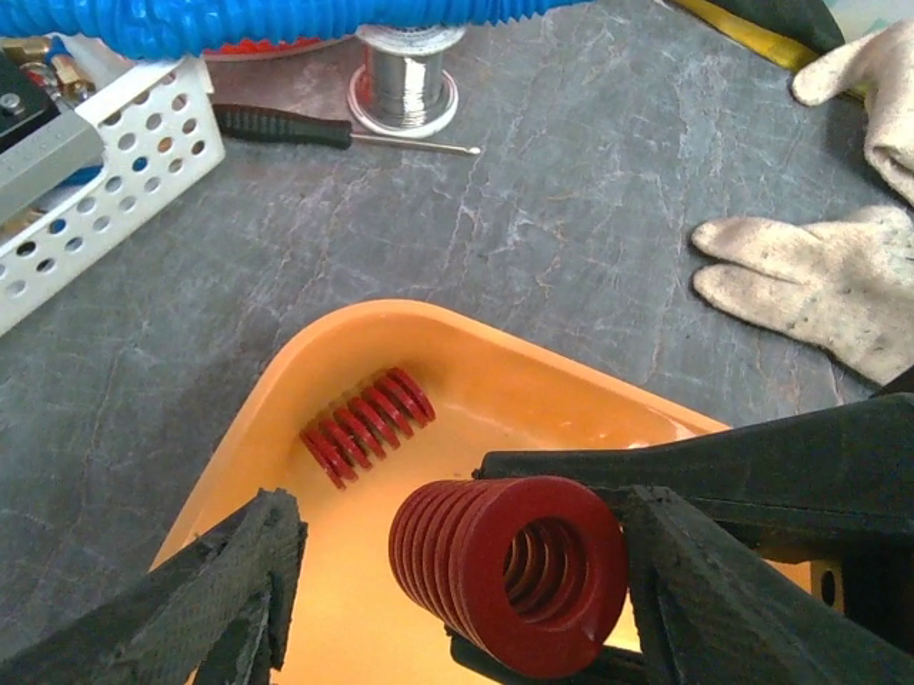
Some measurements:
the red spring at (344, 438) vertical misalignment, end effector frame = Down: 59 mm.
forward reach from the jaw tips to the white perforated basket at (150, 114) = 191 mm.
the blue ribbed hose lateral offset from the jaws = Left: 122 mm.
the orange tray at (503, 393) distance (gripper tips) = 148 mm.
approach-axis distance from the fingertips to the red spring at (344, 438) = 116 mm.
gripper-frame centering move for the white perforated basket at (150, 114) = Left: 142 mm; up: 60 mm.
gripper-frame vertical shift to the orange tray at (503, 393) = Down: 50 mm.
